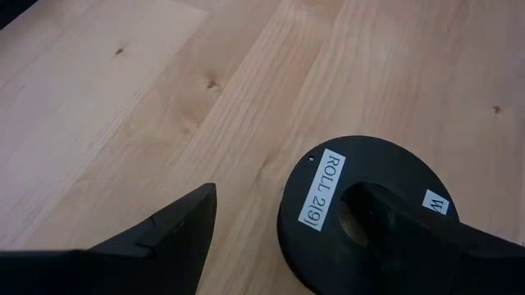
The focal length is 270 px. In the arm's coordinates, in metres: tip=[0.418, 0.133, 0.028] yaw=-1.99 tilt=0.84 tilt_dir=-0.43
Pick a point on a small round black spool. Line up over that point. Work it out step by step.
Small round black spool: pixel (330, 262)
Spot straight below the gripper: (288, 198)
Error right in the picture ≈ 0.015 m
Error up in the picture ≈ -0.025 m
Picture right, in the arm's axes = (cos(yaw), sin(yaw)) = (cos(-1.99), sin(-1.99)) = (-0.407, -0.913)
Picture up, in the arm's axes = (-sin(yaw), cos(yaw)) = (0.913, -0.407)
Move = error right × picture right + error up × picture up = 0.015 × (-0.407, -0.913) + (-0.025) × (0.913, -0.407) = (-0.029, -0.004) m
Target = tip + move = (0.418, 0.133) + (-0.029, -0.004) = (0.389, 0.129) m
Length of the move = √((-0.029)² + (-0.004)²) = 0.029 m
Lined up to begin with (within 0.02 m)? 0.029 ≥ 0.02, so no
